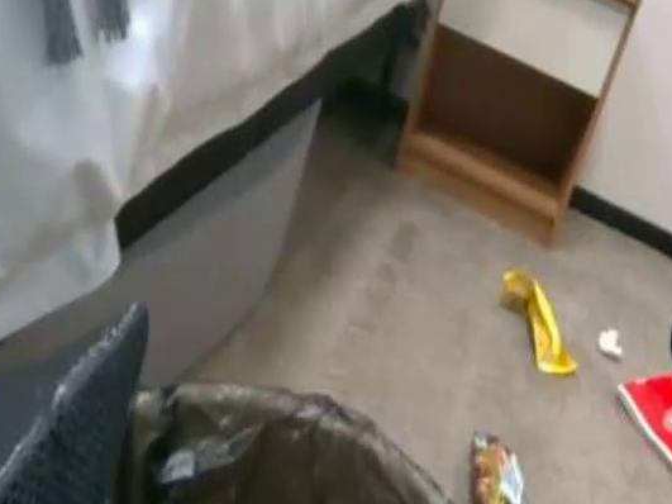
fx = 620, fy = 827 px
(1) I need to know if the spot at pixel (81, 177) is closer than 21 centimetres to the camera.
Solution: no
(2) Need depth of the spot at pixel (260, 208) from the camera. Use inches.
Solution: 32.0
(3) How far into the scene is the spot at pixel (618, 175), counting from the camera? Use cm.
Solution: 160.1
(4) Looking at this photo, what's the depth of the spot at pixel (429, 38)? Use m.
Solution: 1.345
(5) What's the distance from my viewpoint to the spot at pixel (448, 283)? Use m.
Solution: 1.123
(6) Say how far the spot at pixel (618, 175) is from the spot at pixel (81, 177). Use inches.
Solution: 60.1
